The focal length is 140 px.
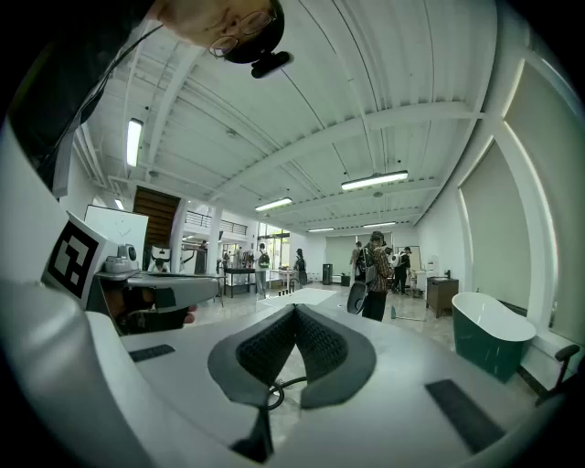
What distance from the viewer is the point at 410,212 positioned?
3.911 meters

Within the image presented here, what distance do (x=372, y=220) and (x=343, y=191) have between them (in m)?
2.224

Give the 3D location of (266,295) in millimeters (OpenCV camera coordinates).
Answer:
(-978, 1961, 4354)

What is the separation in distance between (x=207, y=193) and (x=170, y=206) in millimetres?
1463

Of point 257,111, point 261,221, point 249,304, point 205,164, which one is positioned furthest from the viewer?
point 261,221

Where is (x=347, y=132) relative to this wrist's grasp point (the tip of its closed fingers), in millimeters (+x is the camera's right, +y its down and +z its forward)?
(666, -1384, 1345)

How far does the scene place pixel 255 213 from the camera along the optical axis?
15.961 feet

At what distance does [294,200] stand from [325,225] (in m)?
2.079

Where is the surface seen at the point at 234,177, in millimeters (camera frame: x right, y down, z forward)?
(-1344, -1294, 2752)

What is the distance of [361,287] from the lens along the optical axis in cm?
163.7

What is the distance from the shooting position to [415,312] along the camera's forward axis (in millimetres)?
2375

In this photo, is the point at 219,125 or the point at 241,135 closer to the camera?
the point at 219,125

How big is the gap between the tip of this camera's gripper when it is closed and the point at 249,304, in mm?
3852

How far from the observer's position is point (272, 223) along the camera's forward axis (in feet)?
17.200

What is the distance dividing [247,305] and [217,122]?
3815mm

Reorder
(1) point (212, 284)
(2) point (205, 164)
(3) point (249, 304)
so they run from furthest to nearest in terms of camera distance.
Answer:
(3) point (249, 304) → (2) point (205, 164) → (1) point (212, 284)

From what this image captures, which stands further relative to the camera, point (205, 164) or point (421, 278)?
point (421, 278)

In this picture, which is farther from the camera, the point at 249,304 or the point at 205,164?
the point at 249,304

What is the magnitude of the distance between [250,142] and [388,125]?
76.39 inches

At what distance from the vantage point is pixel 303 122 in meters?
1.546

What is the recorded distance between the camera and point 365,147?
1.845 meters

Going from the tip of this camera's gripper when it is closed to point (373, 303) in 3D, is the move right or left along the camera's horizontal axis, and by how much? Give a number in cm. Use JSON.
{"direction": "right", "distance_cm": 99.8}

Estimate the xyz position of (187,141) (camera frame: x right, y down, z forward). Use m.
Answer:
(-1.777, -1.576, 1.662)

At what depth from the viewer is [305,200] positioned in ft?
13.053

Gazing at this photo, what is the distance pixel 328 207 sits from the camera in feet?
14.298

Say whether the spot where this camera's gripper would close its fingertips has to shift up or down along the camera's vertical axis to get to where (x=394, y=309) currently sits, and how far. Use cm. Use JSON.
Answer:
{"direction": "down", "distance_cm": 150.1}

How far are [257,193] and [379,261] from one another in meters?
3.288
